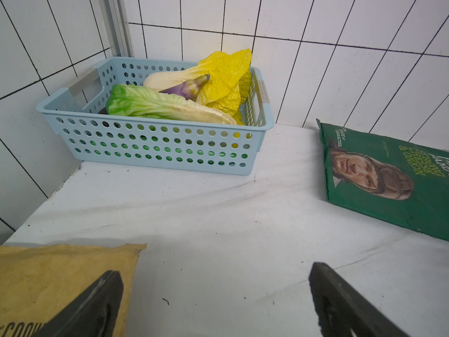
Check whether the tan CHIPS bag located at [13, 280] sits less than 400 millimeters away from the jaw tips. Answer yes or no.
yes
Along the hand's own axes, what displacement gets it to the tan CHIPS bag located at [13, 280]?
167 millimeters left, 69 millimeters down and 44 millimeters forward
